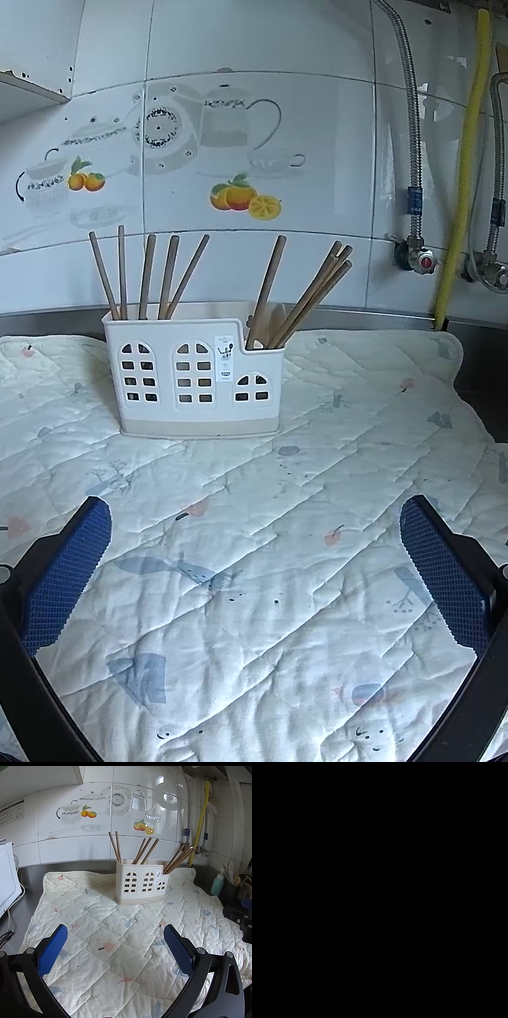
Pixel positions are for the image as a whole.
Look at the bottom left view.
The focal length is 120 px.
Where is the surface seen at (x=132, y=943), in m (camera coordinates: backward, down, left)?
(-0.270, 0.124, -0.018)

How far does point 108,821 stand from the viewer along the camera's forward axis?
17.06 inches

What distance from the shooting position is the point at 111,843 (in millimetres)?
482

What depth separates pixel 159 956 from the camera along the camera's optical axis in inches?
9.39

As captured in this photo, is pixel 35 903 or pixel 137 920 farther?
pixel 35 903

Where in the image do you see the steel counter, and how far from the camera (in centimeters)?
[30, 893], 43.2 centimeters

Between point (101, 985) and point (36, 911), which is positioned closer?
point (101, 985)

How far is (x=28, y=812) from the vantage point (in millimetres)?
302

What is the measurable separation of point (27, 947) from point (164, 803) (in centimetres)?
74.5

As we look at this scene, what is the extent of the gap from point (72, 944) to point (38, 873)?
0.40 metres

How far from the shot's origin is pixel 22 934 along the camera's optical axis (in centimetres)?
23.6

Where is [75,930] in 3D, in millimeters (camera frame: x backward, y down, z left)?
(-283, 103, 131)

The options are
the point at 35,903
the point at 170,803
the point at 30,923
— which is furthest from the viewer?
the point at 170,803

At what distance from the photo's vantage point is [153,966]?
215mm

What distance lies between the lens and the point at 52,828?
38.1 centimetres

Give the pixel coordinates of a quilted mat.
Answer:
[114,940]

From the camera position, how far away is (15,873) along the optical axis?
1.111 feet

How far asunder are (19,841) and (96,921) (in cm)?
51.7

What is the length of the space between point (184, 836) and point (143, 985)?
2.162 ft
